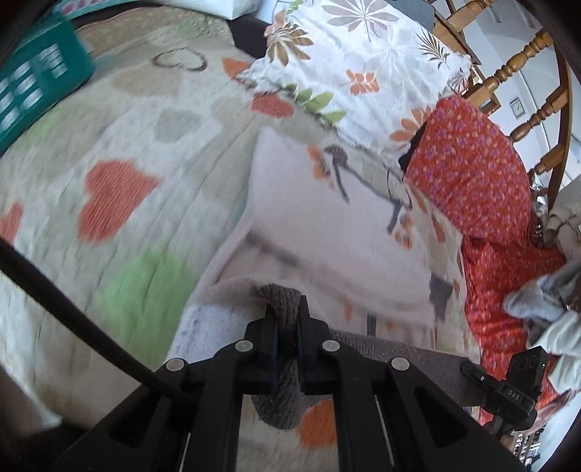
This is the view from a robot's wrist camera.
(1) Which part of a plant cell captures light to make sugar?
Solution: The chloroplast
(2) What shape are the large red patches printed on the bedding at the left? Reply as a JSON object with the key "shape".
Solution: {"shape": "heart"}
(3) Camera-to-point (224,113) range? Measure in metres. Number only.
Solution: 0.279
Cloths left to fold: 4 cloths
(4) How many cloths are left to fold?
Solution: 4 cloths
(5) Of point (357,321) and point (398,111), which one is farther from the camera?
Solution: point (398,111)
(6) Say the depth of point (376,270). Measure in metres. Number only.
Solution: 0.312
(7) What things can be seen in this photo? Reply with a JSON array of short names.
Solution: ["patterned bedding", "folded light-coloured cloth", "dark grey cloth", "floral pillow", "red patterned fabric", "turned wooden posts", "black gripper"]
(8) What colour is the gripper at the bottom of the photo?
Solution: The gripper is black.
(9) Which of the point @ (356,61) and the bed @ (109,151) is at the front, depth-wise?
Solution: bed
